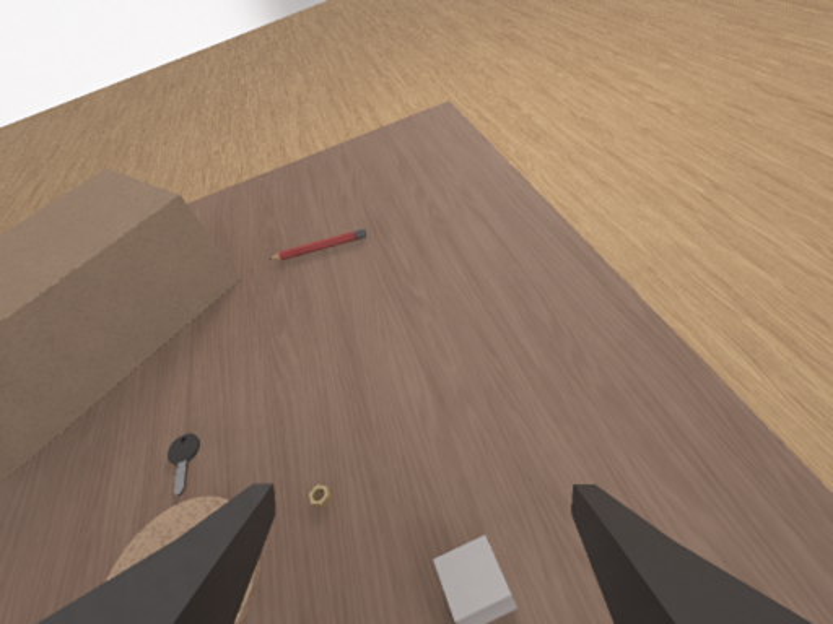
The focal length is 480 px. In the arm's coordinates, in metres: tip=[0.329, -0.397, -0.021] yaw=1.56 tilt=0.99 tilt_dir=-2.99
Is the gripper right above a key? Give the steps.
Key: at (183, 459)
Where the gripper would land if lowered straight down: (467, 569)
Gap right in the image ≈ -0.172 m
Gap up in the image ≈ 0.077 m
Image right, in the arm's axes = (cos(yaw), sin(yaw)) = (cos(1.56), sin(1.56)) = (0.011, 1.000)
Image up, in the arm's axes = (-sin(yaw), cos(yaw)) = (-1.000, 0.011)
Move = gap right * image right + gap up * image up = -0.172 * (0.011, 1.000) + 0.077 * (-1.000, 0.011) = (-0.079, -0.171) m
Target = tip + move = (0.329, -0.397) + (-0.079, -0.171) = (0.250, -0.568) m
Distance to move = sqrt((-0.079)^2 + (-0.171)^2) = 0.188 m
Lined up (within 0.02 m)? 0.188 >= 0.02, so no
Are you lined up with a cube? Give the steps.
Cube: at (474, 584)
Where the gripper would land if lowered straight down: (467, 569)
Gap right in the image ≈ 0.002 m
Gap up in the image ≈ -0.005 m
Image right, in the arm's axes = (cos(yaw), sin(yaw)) = (cos(1.56), sin(1.56)) = (0.011, 1.000)
Image up, in the arm's axes = (-sin(yaw), cos(yaw)) = (-1.000, 0.011)
Move = gap right * image right + gap up * image up = 0.002 * (0.011, 1.000) + (-0.005) * (-1.000, 0.011) = (0.005, 0.002) m
Target = tip + move = (0.329, -0.397) + (0.005, 0.002) = (0.334, -0.395) m
Distance to move = sqrt(0.005^2 + 0.002^2) = 0.005 m
Lined up (within 0.02 m)? 0.005 < 0.02, so yes
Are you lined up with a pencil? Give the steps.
Pencil: at (319, 244)
Where the gripper would land if lowered straight down: (467, 569)
Gap right in the image ≈ -0.110 m
Gap up in the image ≈ 0.260 m
Image right, in the arm's axes = (cos(yaw), sin(yaw)) = (cos(1.56), sin(1.56)) = (0.011, 1.000)
Image up, in the arm's axes = (-sin(yaw), cos(yaw)) = (-1.000, 0.011)
Move = gap right * image right + gap up * image up = -0.110 * (0.011, 1.000) + 0.260 * (-1.000, 0.011) = (-0.261, -0.107) m
Target = tip + move = (0.329, -0.397) + (-0.261, -0.107) = (0.068, -0.504) m
Distance to move = sqrt((-0.261)^2 + (-0.107)^2) = 0.282 m
Lined up (within 0.02 m)? 0.282 >= 0.02, so no
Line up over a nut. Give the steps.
Nut: at (316, 493)
Where the gripper would land if lowered straight down: (467, 569)
Gap right in the image ≈ -0.081 m
Gap up in the image ≈ 0.048 m
Image right, in the arm's axes = (cos(yaw), sin(yaw)) = (cos(1.56), sin(1.56)) = (0.011, 1.000)
Image up, in the arm's axes = (-sin(yaw), cos(yaw)) = (-1.000, 0.011)
Move = gap right * image right + gap up * image up = -0.081 * (0.011, 1.000) + 0.048 * (-1.000, 0.011) = (-0.049, -0.080) m
Target = tip + move = (0.329, -0.397) + (-0.049, -0.080) = (0.280, -0.477) m
Distance to move = sqrt((-0.049)^2 + (-0.080)^2) = 0.094 m
Lined up to begin with (within 0.02 m)? 0.094 >= 0.02, so no
